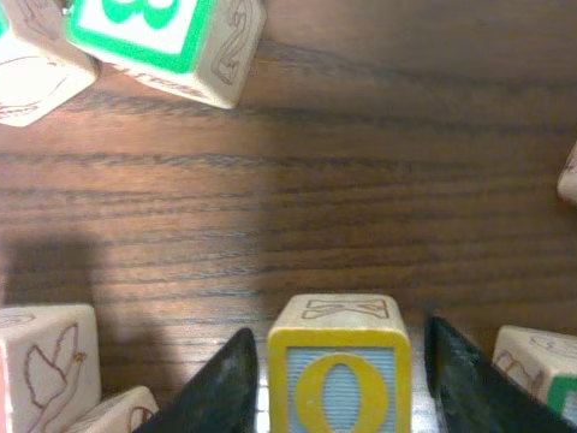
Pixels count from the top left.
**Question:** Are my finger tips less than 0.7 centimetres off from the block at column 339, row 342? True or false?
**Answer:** False.

